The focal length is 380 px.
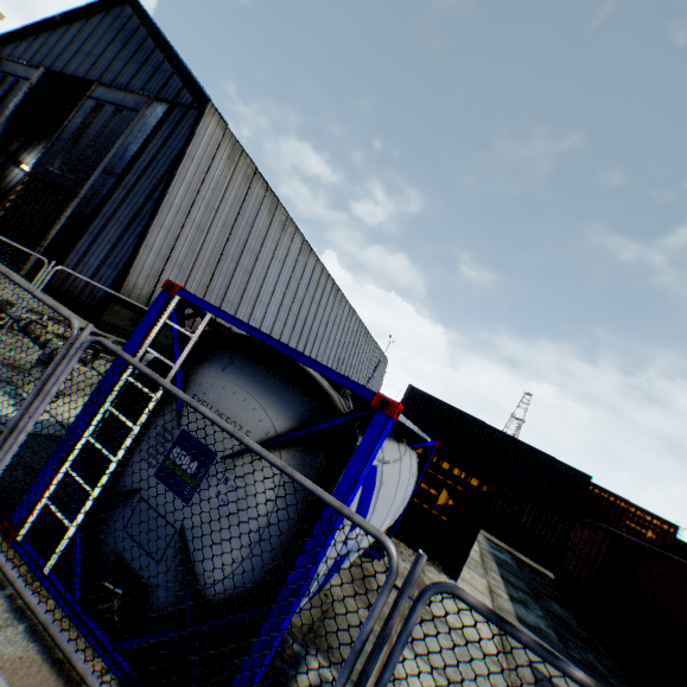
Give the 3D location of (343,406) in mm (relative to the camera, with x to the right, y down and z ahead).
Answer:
(-7, 614, 3759)

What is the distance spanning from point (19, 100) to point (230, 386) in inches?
1164

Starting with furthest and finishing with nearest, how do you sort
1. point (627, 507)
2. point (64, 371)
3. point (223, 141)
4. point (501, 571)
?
point (627, 507)
point (223, 141)
point (501, 571)
point (64, 371)

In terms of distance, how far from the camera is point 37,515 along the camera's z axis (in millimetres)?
3809

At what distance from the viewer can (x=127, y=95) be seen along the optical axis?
19.0 meters

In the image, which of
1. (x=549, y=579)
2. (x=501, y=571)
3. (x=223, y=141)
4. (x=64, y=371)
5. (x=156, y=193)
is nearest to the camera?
(x=64, y=371)

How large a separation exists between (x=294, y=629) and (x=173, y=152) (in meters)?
18.6

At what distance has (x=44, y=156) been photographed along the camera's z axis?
19.4 meters

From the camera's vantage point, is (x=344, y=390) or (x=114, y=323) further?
(x=114, y=323)

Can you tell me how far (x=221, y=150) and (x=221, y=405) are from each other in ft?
59.7

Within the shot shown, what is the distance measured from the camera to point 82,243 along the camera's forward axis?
16860 millimetres

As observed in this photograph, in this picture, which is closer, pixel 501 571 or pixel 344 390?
pixel 344 390

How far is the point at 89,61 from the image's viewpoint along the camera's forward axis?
70.1 ft

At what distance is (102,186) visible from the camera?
1762cm

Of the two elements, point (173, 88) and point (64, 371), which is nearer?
point (64, 371)

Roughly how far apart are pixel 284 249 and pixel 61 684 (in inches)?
950

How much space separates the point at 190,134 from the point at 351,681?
19.5 meters

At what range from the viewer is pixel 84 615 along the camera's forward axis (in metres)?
3.42

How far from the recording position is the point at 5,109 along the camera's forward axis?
22.0 m

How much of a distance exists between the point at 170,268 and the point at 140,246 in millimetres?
1800

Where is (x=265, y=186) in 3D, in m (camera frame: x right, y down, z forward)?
(-4.62, -9.18, 21.90)

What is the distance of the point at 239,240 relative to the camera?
20.8 metres

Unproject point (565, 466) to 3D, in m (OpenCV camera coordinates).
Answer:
(13.58, 7.54, 23.54)
